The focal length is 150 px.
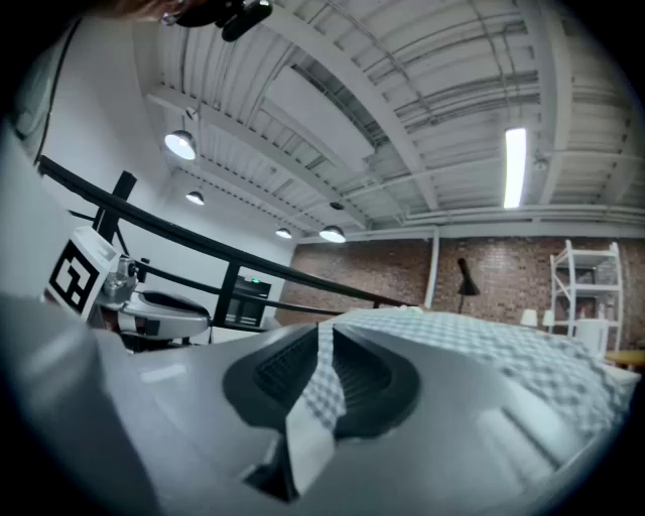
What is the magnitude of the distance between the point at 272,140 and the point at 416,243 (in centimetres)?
350.7

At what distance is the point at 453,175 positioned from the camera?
1822mm

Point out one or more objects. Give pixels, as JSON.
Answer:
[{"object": "checked pillowcase", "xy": [321, 387]}]

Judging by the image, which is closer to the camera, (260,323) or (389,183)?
(389,183)

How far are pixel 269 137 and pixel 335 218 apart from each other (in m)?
2.961

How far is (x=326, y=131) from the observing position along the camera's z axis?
1.616 m

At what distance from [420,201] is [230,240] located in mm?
6009

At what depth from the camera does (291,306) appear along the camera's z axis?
0.947m

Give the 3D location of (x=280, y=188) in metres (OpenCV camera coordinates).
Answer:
(-1.207, -1.719, 3.947)

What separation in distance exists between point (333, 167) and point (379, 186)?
3.247ft

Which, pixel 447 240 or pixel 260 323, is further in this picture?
pixel 260 323

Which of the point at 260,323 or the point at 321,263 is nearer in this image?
the point at 321,263

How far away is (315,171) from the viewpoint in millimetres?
2904

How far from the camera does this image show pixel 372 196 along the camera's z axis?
311.6 cm

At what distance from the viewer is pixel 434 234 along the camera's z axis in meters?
2.578

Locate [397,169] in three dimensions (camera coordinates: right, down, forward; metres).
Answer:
(1.214, -1.352, 2.212)

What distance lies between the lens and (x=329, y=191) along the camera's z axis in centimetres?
319.9

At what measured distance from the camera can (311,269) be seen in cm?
553.6
